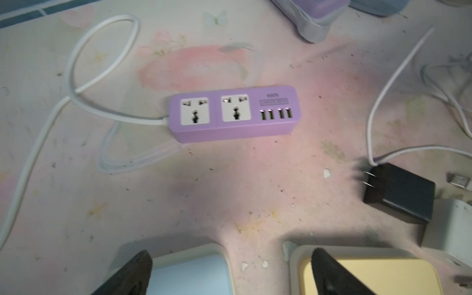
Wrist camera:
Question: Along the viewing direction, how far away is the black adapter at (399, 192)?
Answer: About 17.7 cm from the camera.

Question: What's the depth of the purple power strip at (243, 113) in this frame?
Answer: Roughly 19.5 cm from the viewpoint.

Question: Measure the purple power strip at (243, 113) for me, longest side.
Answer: About 15.4 cm.

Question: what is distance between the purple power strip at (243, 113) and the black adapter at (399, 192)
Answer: Estimated: 18.7 cm.

